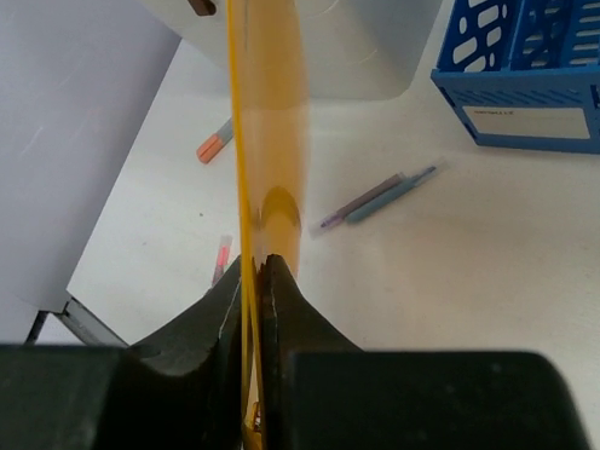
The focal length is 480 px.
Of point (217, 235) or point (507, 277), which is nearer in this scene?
point (507, 277)

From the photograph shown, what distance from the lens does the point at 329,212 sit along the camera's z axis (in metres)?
0.534

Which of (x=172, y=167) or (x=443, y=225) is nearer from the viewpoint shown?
(x=443, y=225)

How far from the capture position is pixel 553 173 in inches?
16.20

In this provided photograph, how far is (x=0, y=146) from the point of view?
696 millimetres

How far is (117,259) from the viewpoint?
739mm

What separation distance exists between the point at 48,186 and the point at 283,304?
2.578 feet

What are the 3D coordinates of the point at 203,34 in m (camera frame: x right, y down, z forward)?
(-0.112, -0.221, 0.540)

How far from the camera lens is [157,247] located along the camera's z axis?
692 mm

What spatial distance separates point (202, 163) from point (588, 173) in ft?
1.587

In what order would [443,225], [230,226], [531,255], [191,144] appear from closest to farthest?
[531,255] < [443,225] < [230,226] < [191,144]

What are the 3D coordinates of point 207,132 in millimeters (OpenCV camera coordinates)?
(-140, -140, 709)

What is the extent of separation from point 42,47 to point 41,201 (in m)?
0.244

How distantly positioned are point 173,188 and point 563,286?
0.530 meters

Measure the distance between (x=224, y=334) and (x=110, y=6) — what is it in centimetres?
83.3

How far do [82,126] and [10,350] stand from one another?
842 millimetres

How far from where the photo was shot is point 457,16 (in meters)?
0.375

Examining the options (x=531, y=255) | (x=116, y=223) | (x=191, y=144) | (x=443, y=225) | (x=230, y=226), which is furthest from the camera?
(x=116, y=223)

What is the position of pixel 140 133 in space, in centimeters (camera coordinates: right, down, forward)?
(-28.0, -16.1, 81.8)

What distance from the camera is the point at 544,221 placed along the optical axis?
404mm

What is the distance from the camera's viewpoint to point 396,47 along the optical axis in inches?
19.18

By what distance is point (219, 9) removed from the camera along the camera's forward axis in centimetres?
46.7

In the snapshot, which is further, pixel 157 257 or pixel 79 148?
pixel 79 148
